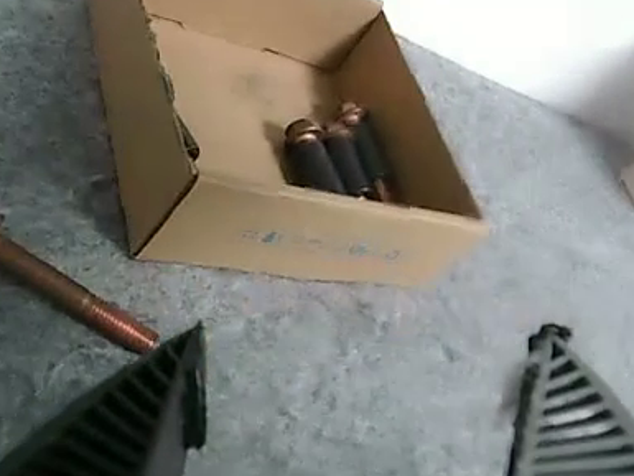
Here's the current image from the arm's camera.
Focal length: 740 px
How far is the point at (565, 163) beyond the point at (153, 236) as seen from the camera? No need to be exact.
12 inches
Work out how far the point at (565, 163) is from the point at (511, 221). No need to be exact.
5 inches
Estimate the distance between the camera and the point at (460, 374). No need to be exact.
14 inches
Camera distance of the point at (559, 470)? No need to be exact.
4 inches
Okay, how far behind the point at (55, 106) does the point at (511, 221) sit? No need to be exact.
7 inches
